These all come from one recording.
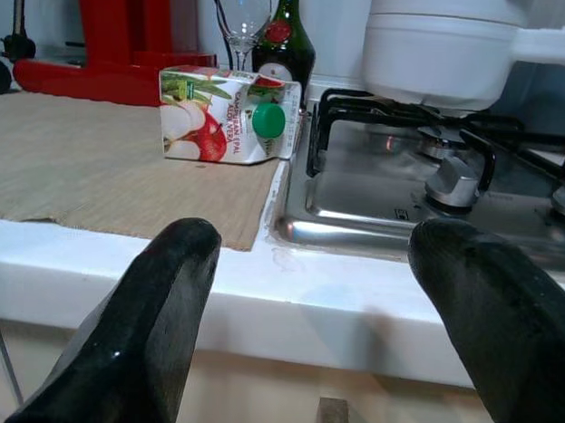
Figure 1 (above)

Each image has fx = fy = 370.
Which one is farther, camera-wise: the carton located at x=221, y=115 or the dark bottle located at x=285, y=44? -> the dark bottle
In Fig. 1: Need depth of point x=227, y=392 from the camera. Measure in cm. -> 20.3 cm
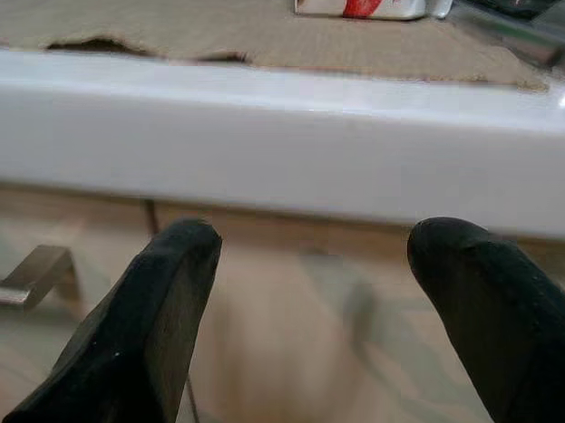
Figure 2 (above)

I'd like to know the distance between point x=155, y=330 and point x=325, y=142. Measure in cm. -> 6.8 cm
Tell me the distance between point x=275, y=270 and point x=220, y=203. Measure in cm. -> 4.8 cm
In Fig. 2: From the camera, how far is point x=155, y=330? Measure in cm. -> 6.1 cm
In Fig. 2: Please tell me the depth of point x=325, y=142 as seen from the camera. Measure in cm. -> 10.5 cm
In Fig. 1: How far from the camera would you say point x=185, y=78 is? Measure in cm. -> 27.5 cm
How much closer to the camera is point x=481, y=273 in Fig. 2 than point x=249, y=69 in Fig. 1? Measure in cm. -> 50.8 cm
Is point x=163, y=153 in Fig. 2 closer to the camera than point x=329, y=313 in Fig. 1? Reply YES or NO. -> YES
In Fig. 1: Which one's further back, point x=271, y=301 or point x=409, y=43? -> point x=409, y=43
